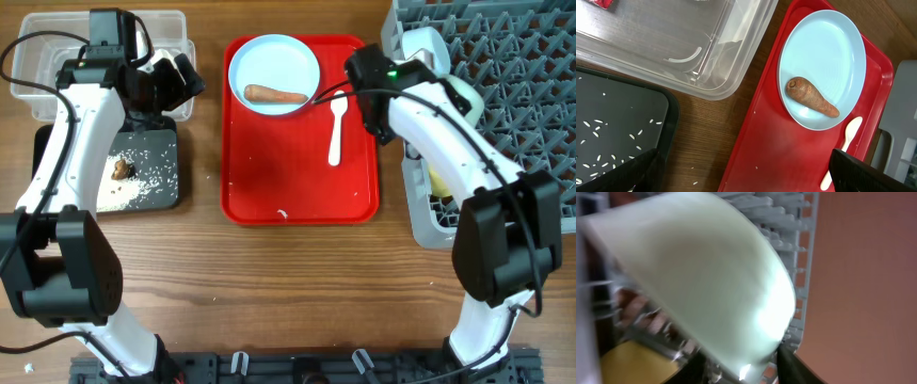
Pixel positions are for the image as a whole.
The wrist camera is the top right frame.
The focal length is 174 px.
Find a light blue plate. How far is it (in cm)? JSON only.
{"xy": [826, 48], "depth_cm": 28.5}
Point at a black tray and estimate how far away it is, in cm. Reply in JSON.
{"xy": [629, 106], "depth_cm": 18.3}
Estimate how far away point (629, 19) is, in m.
0.171
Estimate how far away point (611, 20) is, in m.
0.165
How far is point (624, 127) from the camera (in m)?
0.184
